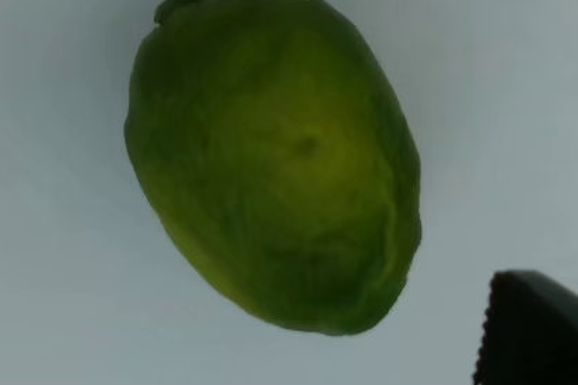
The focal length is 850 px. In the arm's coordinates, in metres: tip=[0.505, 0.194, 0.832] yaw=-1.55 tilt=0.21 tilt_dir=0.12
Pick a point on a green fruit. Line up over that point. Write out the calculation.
Green fruit: at (269, 142)
Spot straight below the gripper: (203, 201)
Gap right in the image: about 0.012 m
Gap up in the image: about 0.013 m
Image right, in the arm's axes = (cos(yaw), sin(yaw)) = (cos(-1.55), sin(-1.55)) = (0.021, -1.000)
Image up, in the arm's axes = (-sin(yaw), cos(yaw)) = (1.000, 0.021)
Move = gap right * image right + gap up * image up = 0.012 * (0.021, -1.000) + 0.013 * (1.000, 0.021) = (0.013, -0.012) m
Target = tip + move = (0.505, 0.194) + (0.013, -0.012) = (0.518, 0.182) m
Distance to move = sqrt(0.013^2 + (-0.012)^2) = 0.018 m
Lined up before moving (within 0.02 m)? 0.018 < 0.02, so yes
